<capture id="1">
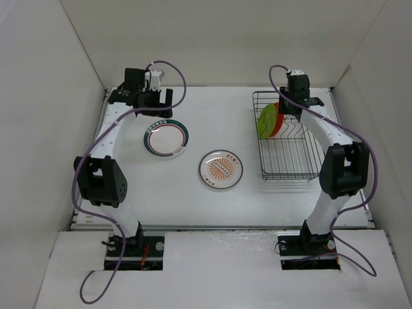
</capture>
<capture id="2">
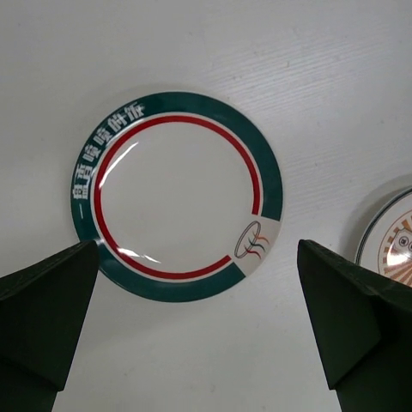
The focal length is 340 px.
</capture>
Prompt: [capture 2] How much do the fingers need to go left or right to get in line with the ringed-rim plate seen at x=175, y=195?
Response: About 25 millimetres to the left.

